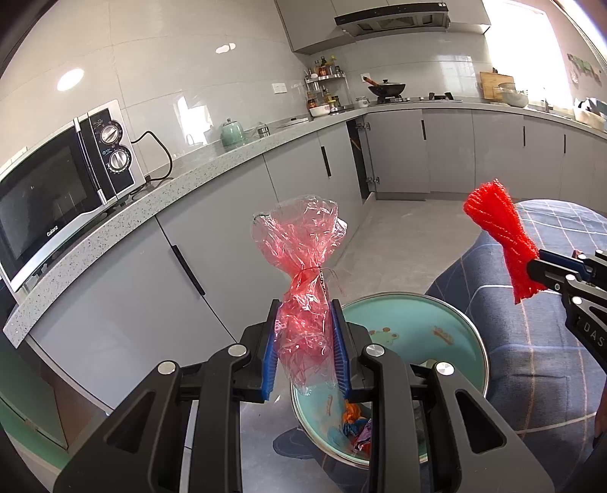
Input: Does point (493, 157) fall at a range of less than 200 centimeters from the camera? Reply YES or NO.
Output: YES
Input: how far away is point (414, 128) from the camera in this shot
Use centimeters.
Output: Roughly 138.3 centimeters
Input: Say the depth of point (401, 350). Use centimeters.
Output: Roughly 33.2 centimeters
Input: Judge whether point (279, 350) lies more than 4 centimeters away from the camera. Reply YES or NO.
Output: YES
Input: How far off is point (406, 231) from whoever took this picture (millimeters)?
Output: Roughly 1429 millimeters
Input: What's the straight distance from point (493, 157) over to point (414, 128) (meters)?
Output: Roughly 0.645 meters
